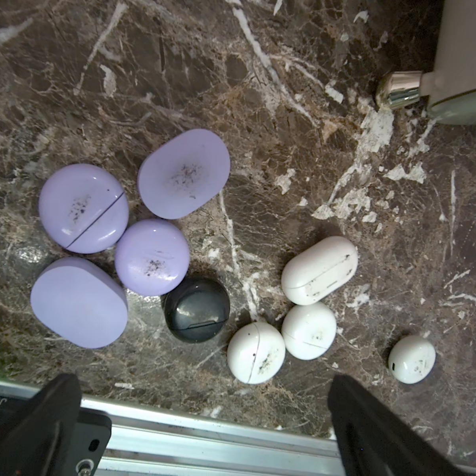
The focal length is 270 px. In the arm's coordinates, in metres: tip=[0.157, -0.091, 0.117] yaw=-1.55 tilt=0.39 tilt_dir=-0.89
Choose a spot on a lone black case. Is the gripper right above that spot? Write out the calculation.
Lone black case: pixel (196, 309)
Going straight down, the gripper lands at: (162, 288)
Error right in the image ~ 0.023 m
Error up in the image ~ -0.018 m
Image right, in the arm's axes = (cos(yaw), sin(yaw)) = (cos(-1.55), sin(-1.55)) = (0.021, -1.000)
Image up, in the arm's axes = (-sin(yaw), cos(yaw)) = (1.000, 0.021)
Move = error right * image right + error up * image up = 0.023 * (0.021, -1.000) + (-0.018) * (1.000, 0.021) = (-0.018, -0.023) m
Goal = tip + move = (0.157, -0.091) + (-0.018, -0.023) = (0.139, -0.114) m
Length of the move = sqrt((-0.018)**2 + (-0.023)**2) = 0.029 m
Lined up (within 0.02 m)? 0.029 >= 0.02, so no
